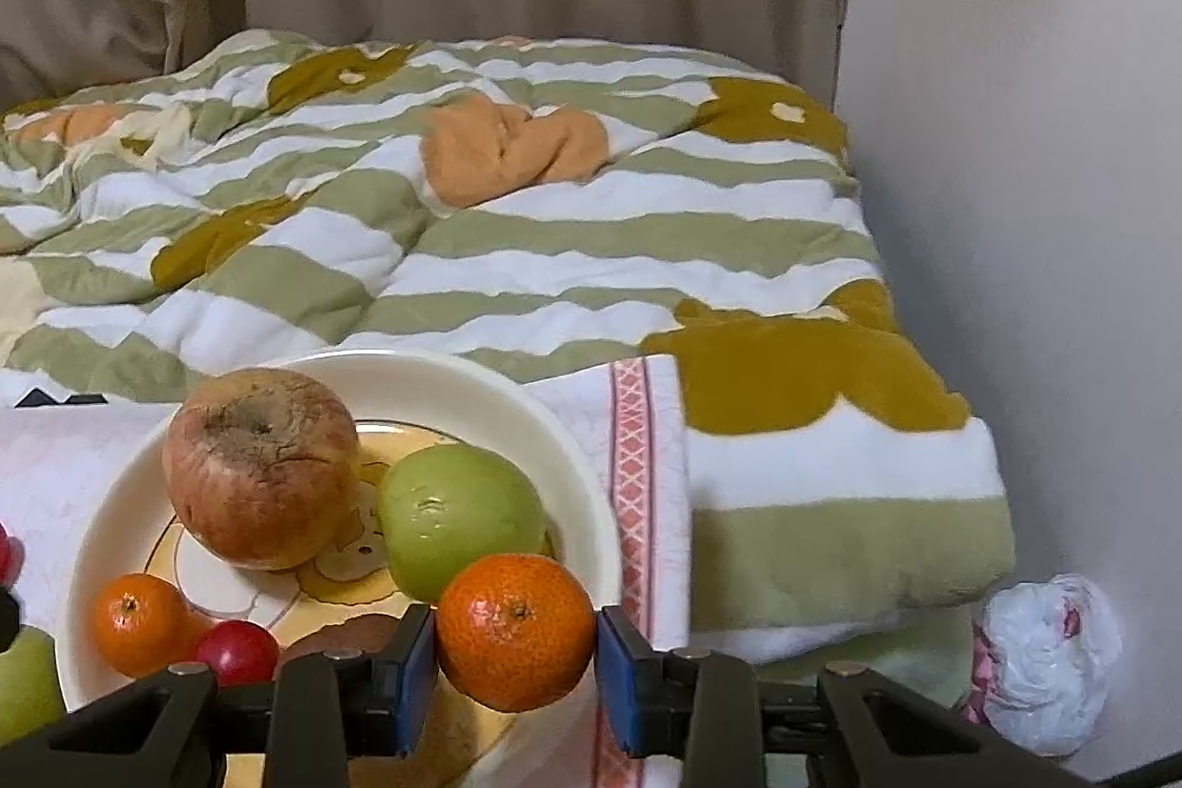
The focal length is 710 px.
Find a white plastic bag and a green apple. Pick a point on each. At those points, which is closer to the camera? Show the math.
White plastic bag: at (1053, 635), depth ≈ 46.0 cm
Green apple: at (450, 506), depth ≈ 21.6 cm
Depths: 21.6 < 46.0
Closer to the camera: green apple
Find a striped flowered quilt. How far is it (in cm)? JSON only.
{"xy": [535, 209], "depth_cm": 73.5}
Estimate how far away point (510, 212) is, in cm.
73.7
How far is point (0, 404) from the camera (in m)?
0.607
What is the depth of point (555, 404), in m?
0.328
